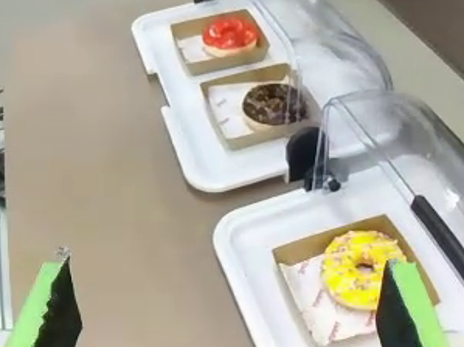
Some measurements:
The cardboard box near x=236, y=133 or the yellow donut near x=354, y=285, farther from camera? Answer in a sentence. It's the cardboard box.
Planning a pinch grasp: is the cardboard box near x=236, y=133 narrower than the 34 cm finger gap? Yes.
How far off is the cardboard box near x=236, y=133 from the yellow donut near x=354, y=285? Roughly is fine. Tell me briefly. Looks like 29 cm.
